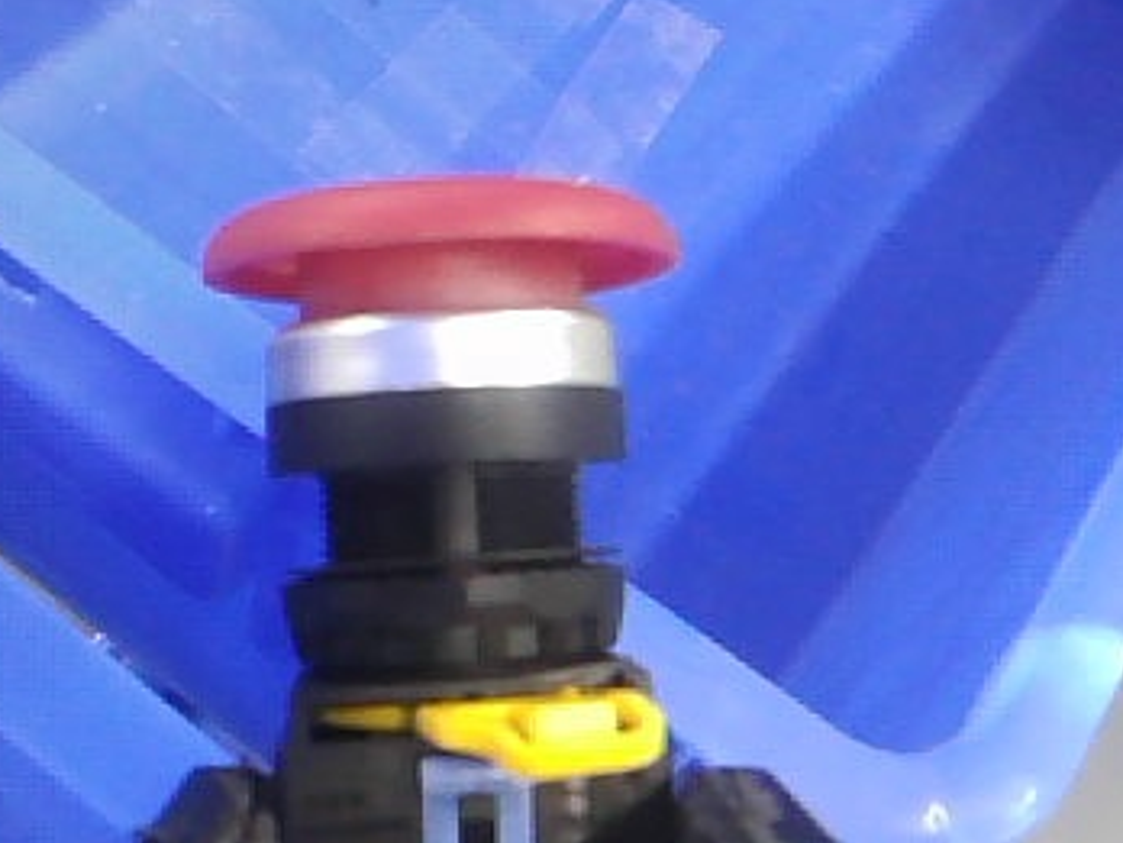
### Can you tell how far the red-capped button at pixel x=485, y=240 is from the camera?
10.7cm

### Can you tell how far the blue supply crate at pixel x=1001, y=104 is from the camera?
52.1cm

